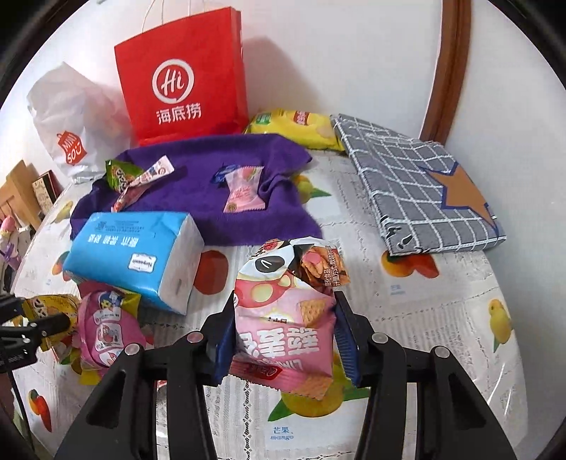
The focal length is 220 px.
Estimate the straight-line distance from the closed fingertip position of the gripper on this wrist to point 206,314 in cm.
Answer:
9.9

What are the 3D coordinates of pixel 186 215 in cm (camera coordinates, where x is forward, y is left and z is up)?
(18.6, 9.4, 2.4)

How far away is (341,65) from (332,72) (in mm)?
27

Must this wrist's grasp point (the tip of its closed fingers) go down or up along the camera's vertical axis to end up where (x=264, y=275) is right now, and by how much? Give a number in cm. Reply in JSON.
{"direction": "up", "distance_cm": 2.0}

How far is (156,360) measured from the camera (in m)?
0.063

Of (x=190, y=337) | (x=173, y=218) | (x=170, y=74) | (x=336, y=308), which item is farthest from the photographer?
(x=170, y=74)

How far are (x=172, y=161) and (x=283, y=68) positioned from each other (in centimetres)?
29.7

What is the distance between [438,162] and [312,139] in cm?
26.1

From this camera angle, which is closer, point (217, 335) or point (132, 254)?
point (217, 335)

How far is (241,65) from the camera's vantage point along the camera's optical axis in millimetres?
291

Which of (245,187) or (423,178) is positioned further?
(423,178)

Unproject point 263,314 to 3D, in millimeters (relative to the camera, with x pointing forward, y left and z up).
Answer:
(88, 10, -31)

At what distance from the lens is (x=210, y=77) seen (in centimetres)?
25.8

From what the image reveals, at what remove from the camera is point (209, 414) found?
0.124m

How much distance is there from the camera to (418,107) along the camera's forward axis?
400 millimetres

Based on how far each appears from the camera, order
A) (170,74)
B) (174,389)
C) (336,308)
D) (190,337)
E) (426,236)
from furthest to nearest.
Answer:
(170,74)
(426,236)
(336,308)
(190,337)
(174,389)

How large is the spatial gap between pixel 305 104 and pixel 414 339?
0.475 m

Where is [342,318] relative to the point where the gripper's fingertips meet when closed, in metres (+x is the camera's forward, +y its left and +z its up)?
(-0.037, -0.024, 0.001)

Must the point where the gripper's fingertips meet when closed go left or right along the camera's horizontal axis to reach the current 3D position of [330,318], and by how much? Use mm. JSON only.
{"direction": "right", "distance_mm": 19}

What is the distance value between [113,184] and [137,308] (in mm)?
258

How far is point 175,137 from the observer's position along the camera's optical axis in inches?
13.30

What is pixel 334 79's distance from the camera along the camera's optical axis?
0.371 metres

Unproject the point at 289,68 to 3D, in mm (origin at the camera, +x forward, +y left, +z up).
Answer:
(353, -4, 360)

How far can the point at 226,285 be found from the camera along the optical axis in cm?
20.5

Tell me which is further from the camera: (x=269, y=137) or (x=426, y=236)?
(x=269, y=137)

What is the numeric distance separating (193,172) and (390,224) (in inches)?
11.85

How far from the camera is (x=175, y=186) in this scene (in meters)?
0.299
